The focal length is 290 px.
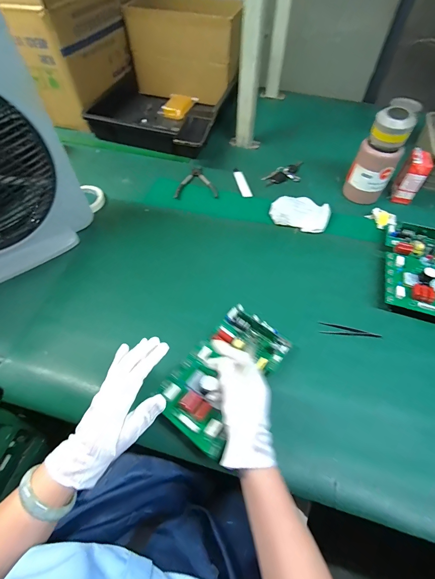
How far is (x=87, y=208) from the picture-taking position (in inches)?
25.98

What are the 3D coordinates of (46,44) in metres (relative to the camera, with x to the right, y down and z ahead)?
(-0.431, -0.618, 0.740)

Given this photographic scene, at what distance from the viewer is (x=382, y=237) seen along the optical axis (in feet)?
2.158

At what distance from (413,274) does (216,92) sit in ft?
2.786

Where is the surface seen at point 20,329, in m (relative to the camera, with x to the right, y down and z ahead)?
(-0.367, 0.076, 0.548)

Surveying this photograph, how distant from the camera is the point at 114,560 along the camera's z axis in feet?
1.013

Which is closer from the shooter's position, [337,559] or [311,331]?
[311,331]

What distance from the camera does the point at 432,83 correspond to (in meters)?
0.921

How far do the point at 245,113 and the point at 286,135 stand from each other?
17.8 centimetres

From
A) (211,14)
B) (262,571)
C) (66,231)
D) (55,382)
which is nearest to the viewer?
(262,571)

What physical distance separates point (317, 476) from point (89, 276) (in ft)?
1.766

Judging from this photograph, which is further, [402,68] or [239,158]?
[402,68]

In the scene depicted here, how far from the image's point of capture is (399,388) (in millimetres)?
456

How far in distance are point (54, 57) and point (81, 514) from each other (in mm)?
1021

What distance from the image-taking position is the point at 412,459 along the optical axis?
41.0cm

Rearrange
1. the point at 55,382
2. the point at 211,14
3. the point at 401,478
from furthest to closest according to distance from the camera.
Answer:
the point at 211,14
the point at 55,382
the point at 401,478

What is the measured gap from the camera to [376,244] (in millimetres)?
649

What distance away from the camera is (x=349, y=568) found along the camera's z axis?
1.060 metres

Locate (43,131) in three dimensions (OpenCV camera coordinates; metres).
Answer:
(-0.299, -0.270, 0.503)

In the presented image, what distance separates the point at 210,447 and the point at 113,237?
467 millimetres

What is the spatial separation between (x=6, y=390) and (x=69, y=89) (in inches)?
32.46

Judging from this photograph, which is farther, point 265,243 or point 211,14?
point 211,14

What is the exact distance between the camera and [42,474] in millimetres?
348
